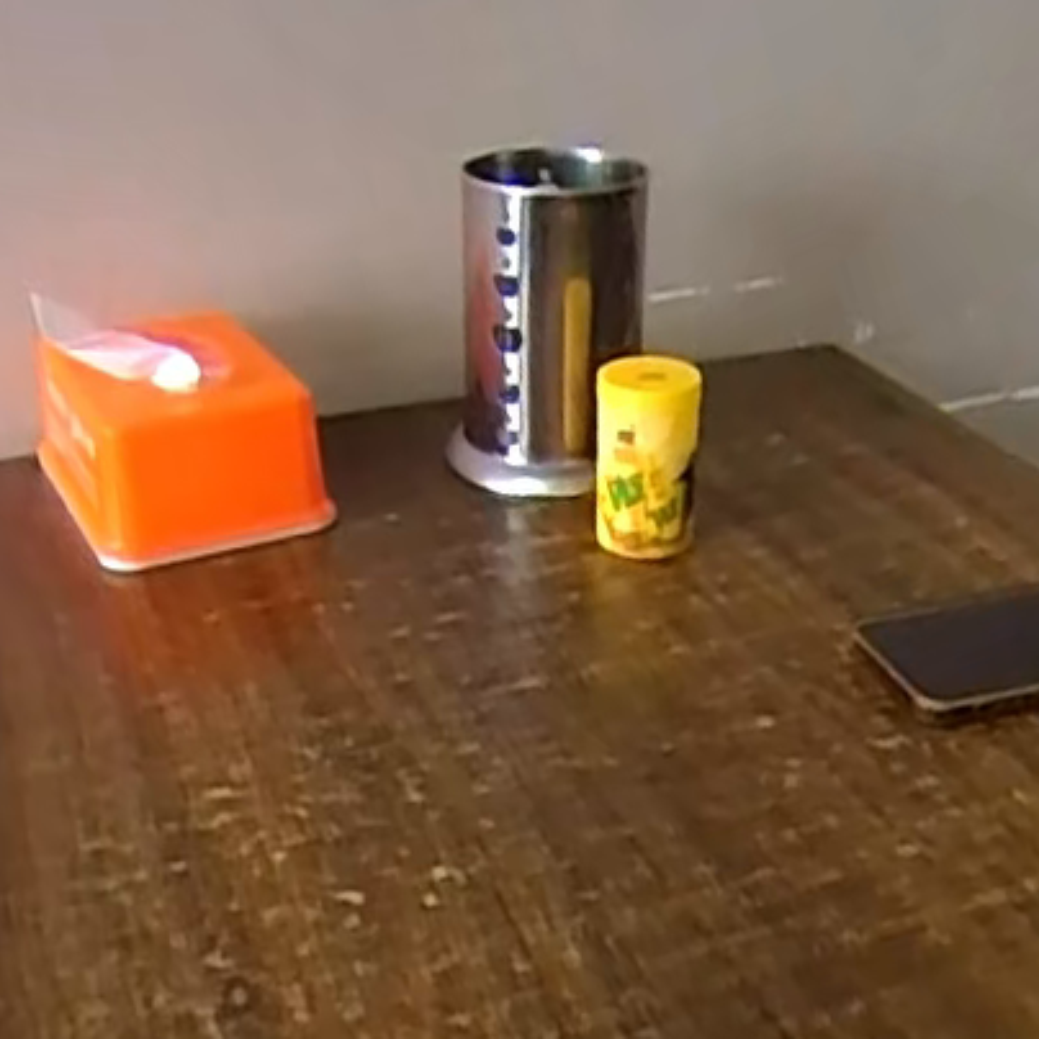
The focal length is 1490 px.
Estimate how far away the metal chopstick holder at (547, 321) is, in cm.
74.7
